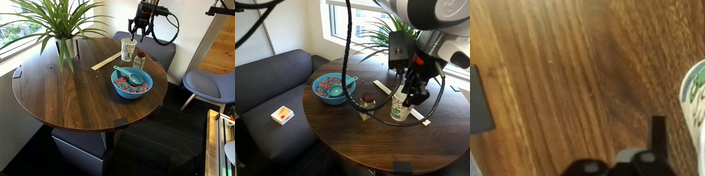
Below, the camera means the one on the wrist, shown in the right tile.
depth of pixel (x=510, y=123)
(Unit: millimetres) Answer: 287 millimetres.
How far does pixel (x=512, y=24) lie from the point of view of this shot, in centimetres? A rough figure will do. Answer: 27 centimetres.
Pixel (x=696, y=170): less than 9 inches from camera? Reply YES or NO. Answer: NO.
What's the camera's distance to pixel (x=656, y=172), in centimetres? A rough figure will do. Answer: 11 centimetres.
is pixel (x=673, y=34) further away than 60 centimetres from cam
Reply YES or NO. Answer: NO.
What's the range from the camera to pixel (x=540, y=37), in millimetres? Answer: 271 millimetres.
